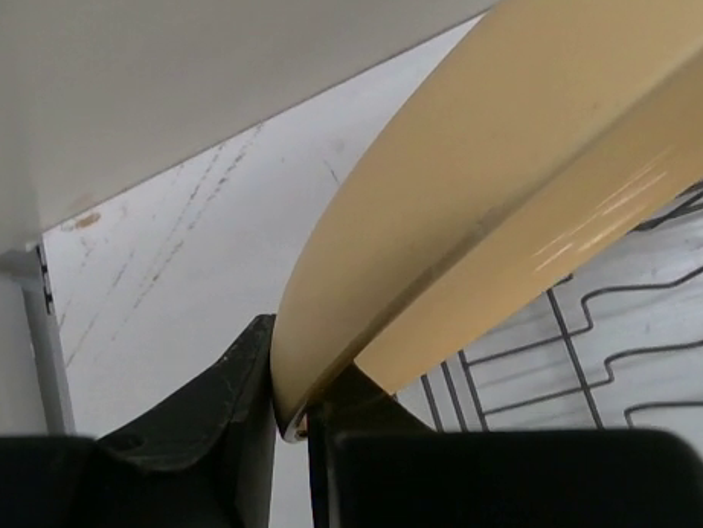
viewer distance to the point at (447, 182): 7.8 cm
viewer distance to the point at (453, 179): 7.8 cm
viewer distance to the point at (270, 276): 45.2 cm
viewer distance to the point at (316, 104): 45.3 cm
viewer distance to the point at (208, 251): 47.5 cm
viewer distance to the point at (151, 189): 50.3 cm
